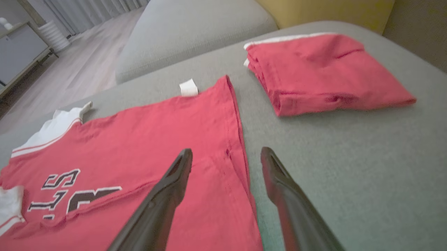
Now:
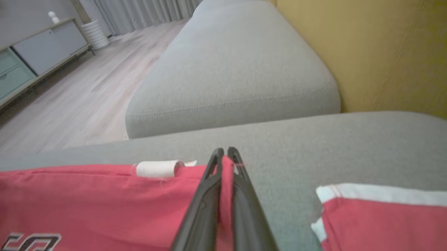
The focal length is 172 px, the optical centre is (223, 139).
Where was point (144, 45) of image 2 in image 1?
[108, 37]
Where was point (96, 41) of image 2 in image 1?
[56, 42]
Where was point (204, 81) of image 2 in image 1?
[175, 35]
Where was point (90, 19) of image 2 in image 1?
[44, 21]
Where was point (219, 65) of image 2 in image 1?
[184, 22]
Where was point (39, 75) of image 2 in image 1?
[6, 84]
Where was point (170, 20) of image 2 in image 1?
[129, 10]
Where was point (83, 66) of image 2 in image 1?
[50, 69]
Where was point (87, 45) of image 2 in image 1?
[48, 48]
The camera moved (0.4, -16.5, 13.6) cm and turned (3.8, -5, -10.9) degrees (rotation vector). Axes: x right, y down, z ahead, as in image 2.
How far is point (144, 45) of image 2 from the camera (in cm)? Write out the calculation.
Same point in image 1: (108, 37)
Lens distortion: small
With the camera's turn undone = (108, 37) rotated by (-3.8, 5, 10.9) degrees = (150, 39)
Parallax in x = 150 - 144 = 6 px, too small to triangulate
Depth by eye ≈ 218.3 cm
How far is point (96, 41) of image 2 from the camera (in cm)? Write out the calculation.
Same point in image 1: (56, 42)
Lens distortion: too large to triangulate
Depth by eye ≈ 250.1 cm
